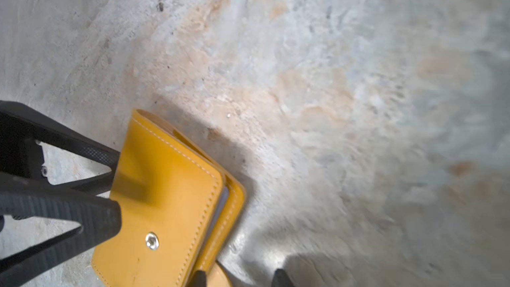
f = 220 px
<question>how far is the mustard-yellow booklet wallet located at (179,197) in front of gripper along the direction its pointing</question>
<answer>1.9 centimeters</answer>
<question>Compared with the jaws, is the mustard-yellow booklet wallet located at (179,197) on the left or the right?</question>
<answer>left</answer>
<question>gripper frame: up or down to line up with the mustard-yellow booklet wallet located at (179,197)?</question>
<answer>up</answer>
